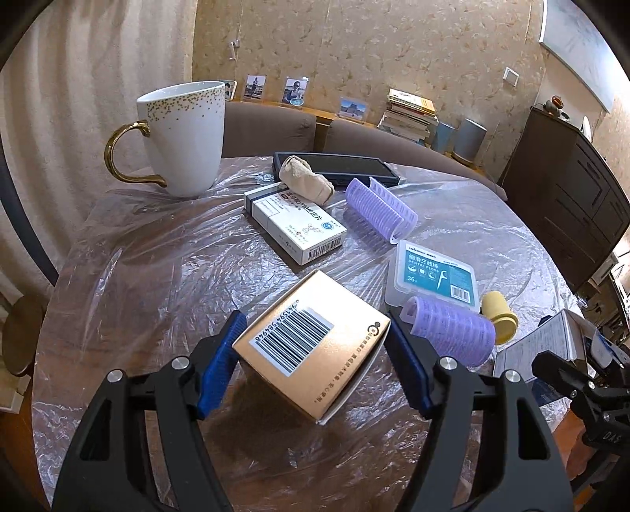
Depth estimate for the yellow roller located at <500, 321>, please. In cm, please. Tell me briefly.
It's about 14.6 centimetres away.
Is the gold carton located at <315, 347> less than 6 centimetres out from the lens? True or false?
false
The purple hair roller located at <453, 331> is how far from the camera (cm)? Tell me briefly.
Depth: 13.3 centimetres.
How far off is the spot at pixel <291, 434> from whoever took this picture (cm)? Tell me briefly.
Estimated at 10.8 centimetres.
